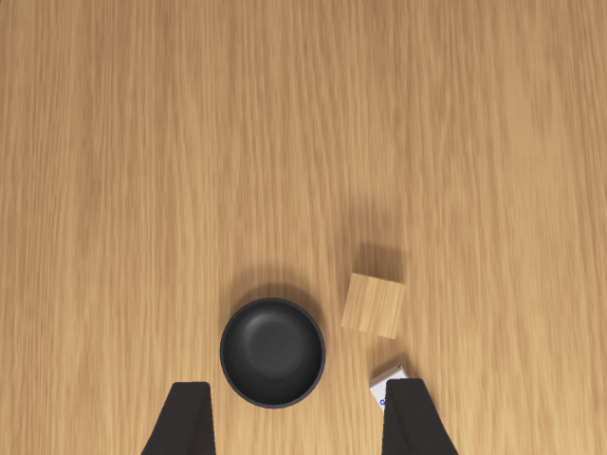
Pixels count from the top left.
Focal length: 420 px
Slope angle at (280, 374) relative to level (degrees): 4
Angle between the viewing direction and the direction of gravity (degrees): 10
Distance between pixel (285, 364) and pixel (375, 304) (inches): 3.9
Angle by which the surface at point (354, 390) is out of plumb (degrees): 90
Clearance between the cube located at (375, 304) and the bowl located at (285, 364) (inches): 0.7
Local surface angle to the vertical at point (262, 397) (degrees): 34
